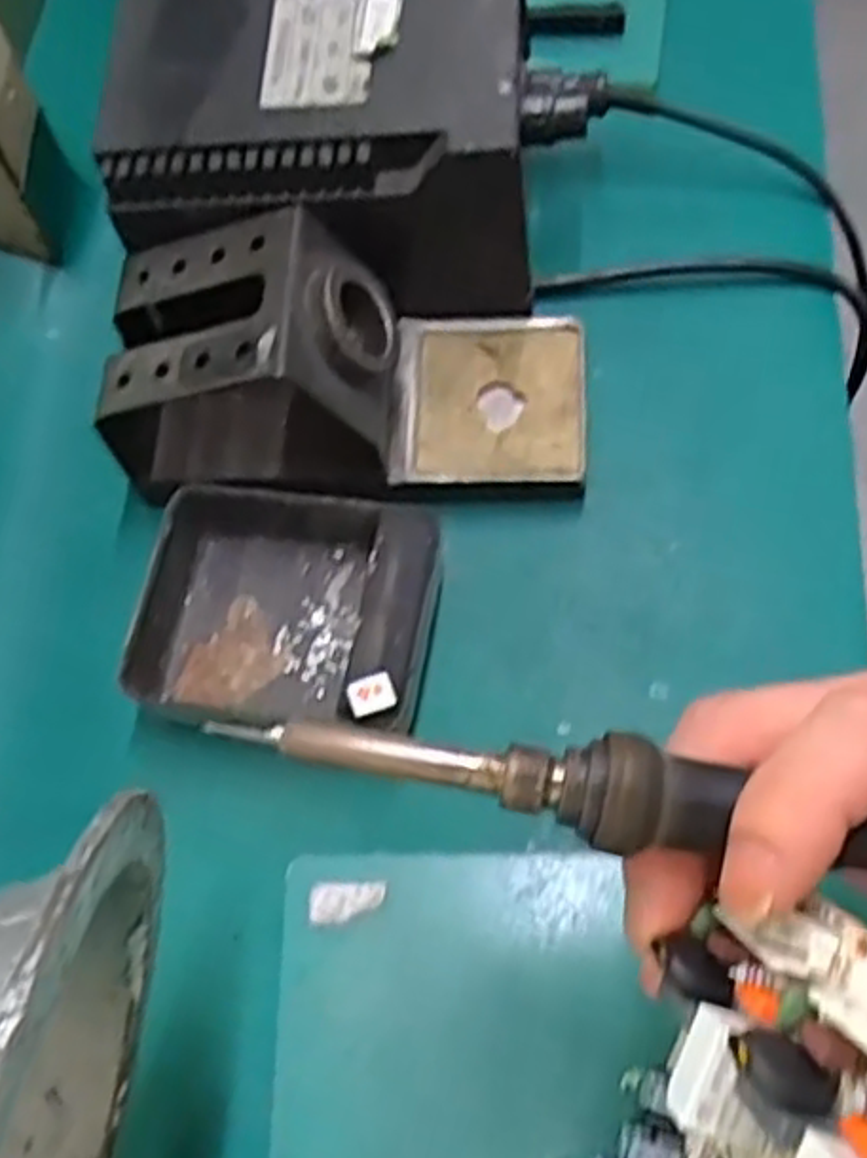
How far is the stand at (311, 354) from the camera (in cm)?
36.7
